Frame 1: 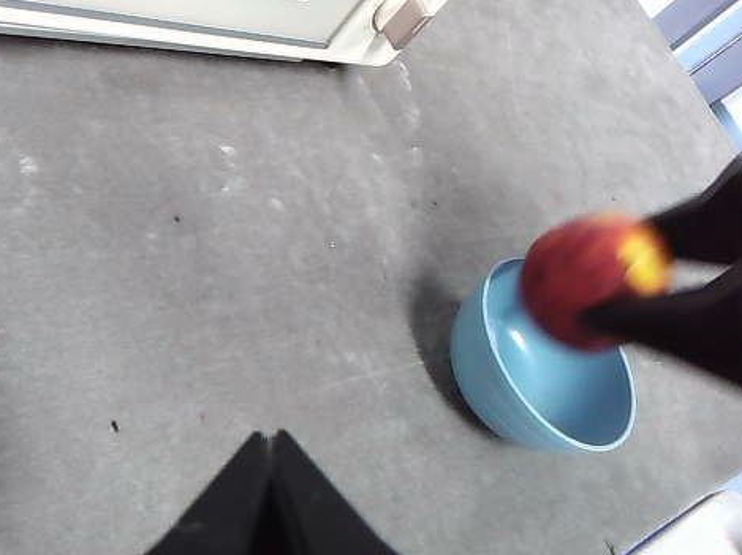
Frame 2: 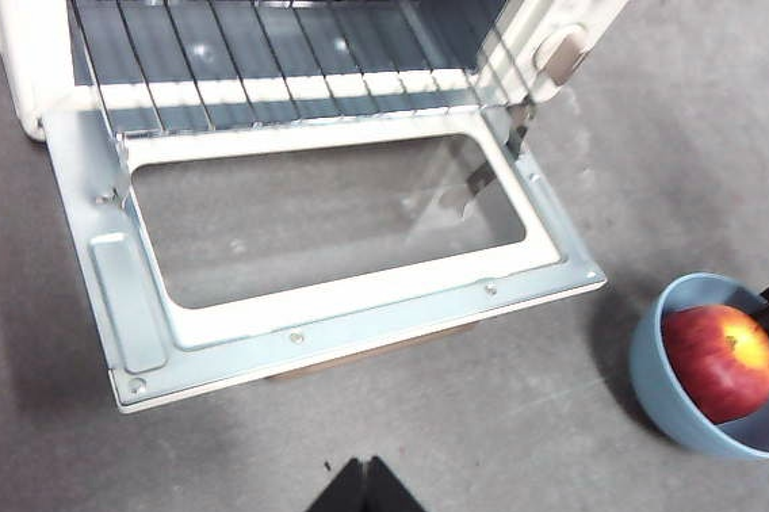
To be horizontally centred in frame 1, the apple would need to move left.
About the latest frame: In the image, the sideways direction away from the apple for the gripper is left.
